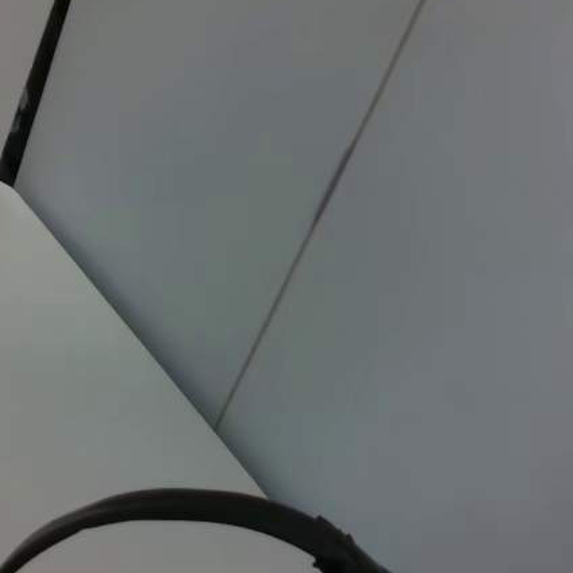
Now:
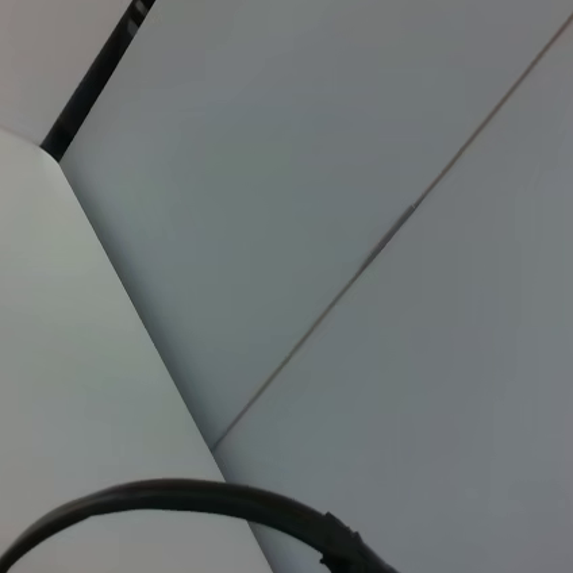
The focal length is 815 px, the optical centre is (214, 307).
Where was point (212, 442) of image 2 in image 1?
[214, 422]
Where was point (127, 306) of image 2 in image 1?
[106, 310]
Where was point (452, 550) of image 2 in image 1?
[452, 470]
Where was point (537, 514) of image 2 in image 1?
[522, 417]
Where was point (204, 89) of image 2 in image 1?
[135, 85]
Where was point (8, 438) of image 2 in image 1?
[6, 457]
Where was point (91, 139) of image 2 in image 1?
[40, 159]
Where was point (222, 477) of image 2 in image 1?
[227, 453]
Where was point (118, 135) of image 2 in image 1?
[64, 149]
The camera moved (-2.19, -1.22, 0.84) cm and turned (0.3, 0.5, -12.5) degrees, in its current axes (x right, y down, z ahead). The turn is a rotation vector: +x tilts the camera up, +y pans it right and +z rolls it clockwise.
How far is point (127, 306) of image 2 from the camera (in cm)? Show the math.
Match in image 1: (106, 310)
Lens distortion: small
Corrected for the turn = (106, 310) rotated by (-0.3, -0.5, 12.5) degrees = (100, 290)
Shift in x = 100 - 127 = -27 px
Pixels from centre = 100 - 214 = -114 px
Depth = (focal length * move right - pixels from centre * move ahead) / shift = (815 * (-2.19) - (-114) * 0.84) / (-27) = (-1784.85 - (-95.76)) / (-27) = -1689.09 / (-27) = 62.6 cm
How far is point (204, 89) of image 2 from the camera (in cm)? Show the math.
Match in image 1: (135, 85)
Lens distortion: small
Corrected for the turn = (135, 85) rotated by (-0.3, -0.5, 12.5) degrees = (177, 77)
Shift in x = 177 - 204 = -27 px
Pixels from centre = 177 - 214 = -37 px
Depth = (focal length * move right - pixels from centre * move ahead) / shift = (815 * (-2.19) - (-37) * 0.84) / (-27) = (-1784.85 - (-31.08)) / (-27) = -1753.77 / (-27) = 65.0 cm
